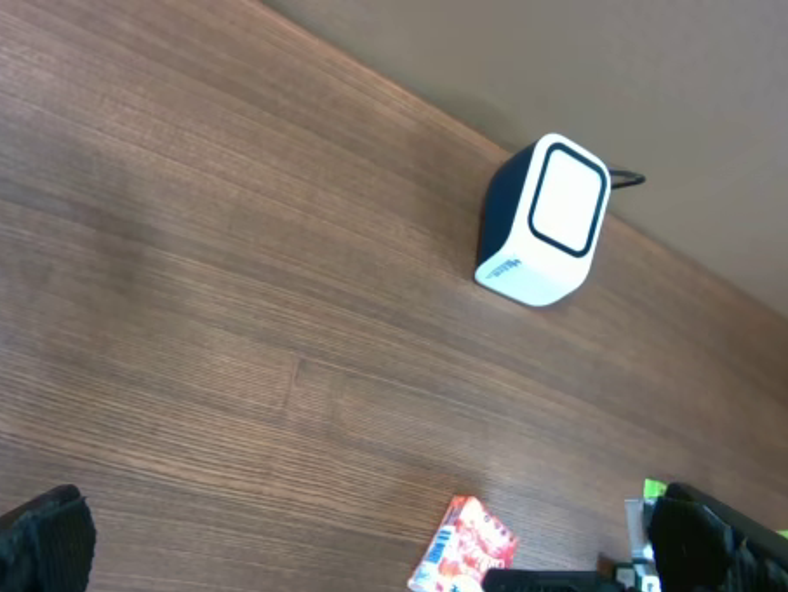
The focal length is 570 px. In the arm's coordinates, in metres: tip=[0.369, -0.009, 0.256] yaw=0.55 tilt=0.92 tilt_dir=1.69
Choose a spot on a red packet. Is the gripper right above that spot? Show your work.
Red packet: at (472, 547)
Where the gripper would land: (142, 517)
Error right in the picture ≈ 0.219 m
Error up in the picture ≈ -0.017 m
Picture right, in the arm's axes = (cos(yaw), sin(yaw)) = (cos(0.55), sin(0.55)) = (0.853, 0.523)
Picture up, in the arm's axes = (-sin(yaw), cos(yaw)) = (-0.523, 0.853)
Move = error right * picture right + error up * picture up = 0.219 * (0.853, 0.523) + (-0.017) * (-0.523, 0.853) = (0.196, 0.100) m
Target = tip + move = (0.369, -0.009) + (0.196, 0.100) = (0.565, 0.091) m
Distance to move = sqrt(0.196^2 + 0.100^2) = 0.220 m
Lined up (within 0.02 m)? 0.220 >= 0.02, so no
